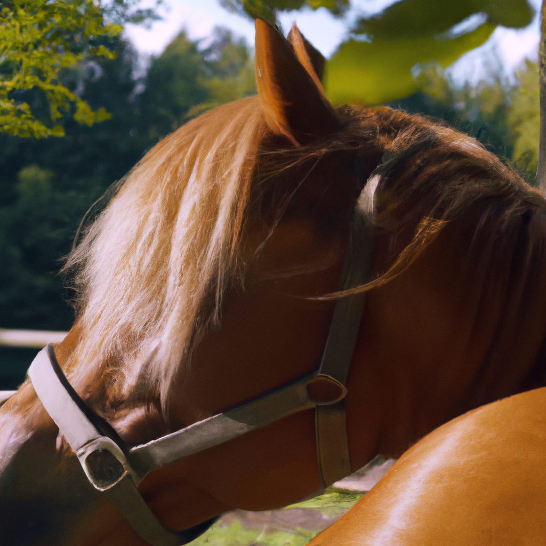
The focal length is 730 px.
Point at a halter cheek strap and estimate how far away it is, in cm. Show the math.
Pixel: (343, 354)
Edge pixels: (325, 485), (358, 210)
Apparent size = √((358 − 325)² + (485 − 210)²) = 277 px
Actual size ≈ 24.6 cm
Depth = focal length × actual size ÷ apparent size = 730 × 24.6 ÷ 277 = 64.8 cm
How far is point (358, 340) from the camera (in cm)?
65.3
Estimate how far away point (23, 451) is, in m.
0.68
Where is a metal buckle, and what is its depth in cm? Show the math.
Pixel: (105, 463)
Edge pixels: (85, 445), (137, 483)
Apparent size = √((137 − 85)² + (483 − 445)²) = 64 px
Actual size ≈ 5.9 cm
Depth = focal length × actual size ÷ apparent size = 730 × 5.9 ÷ 64 = 67.3 cm
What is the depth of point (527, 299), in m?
0.63
